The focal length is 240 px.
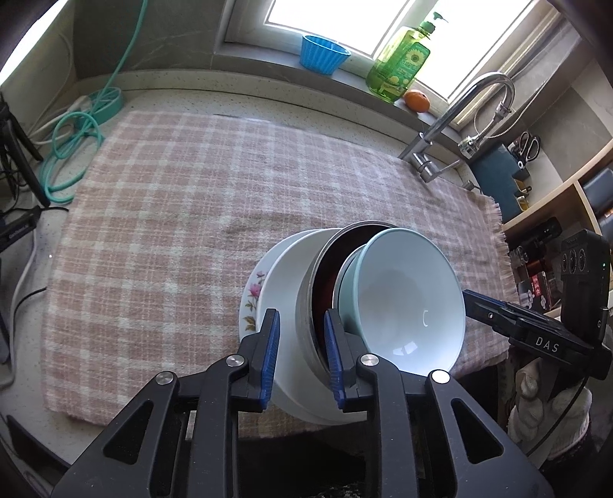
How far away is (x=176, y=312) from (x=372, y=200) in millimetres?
302

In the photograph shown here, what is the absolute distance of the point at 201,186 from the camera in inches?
9.90

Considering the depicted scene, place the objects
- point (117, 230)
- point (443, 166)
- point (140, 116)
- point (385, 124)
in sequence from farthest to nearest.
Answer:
point (443, 166), point (385, 124), point (140, 116), point (117, 230)

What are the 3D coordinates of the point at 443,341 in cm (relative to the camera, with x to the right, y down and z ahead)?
(10.6, 6.5, 14.5)

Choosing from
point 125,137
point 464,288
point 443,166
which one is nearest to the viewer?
point 125,137

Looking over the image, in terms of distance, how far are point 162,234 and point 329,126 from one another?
1.322 feet

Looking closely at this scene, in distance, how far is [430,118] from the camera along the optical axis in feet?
1.78

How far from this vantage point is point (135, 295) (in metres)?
0.18

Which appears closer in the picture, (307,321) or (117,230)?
(307,321)

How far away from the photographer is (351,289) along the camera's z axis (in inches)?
4.85

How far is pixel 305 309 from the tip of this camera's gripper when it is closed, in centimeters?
0.5

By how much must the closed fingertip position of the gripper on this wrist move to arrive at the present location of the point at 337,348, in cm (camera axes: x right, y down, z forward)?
(1.4, 0.2, -4.5)

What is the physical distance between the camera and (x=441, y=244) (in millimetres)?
371

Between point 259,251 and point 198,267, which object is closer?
point 198,267

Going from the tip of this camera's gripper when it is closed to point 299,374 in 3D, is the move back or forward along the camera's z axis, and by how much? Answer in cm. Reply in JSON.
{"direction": "forward", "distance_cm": 2.7}

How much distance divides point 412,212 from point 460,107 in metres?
0.23

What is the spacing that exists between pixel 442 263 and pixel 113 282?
300 mm

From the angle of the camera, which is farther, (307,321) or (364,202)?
(364,202)

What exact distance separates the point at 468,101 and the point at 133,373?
61.5cm

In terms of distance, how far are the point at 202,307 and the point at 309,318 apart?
0.406ft

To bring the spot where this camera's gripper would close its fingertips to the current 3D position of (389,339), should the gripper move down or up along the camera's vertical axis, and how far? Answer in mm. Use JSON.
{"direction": "down", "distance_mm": 26}

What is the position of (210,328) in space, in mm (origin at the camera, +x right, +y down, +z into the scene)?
(-85, 68, 200)

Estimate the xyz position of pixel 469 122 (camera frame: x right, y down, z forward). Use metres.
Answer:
(0.578, -0.456, 0.563)

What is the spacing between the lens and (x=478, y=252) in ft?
1.41

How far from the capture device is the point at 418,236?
0.16m

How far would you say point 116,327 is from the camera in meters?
0.16

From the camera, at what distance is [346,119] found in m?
0.49
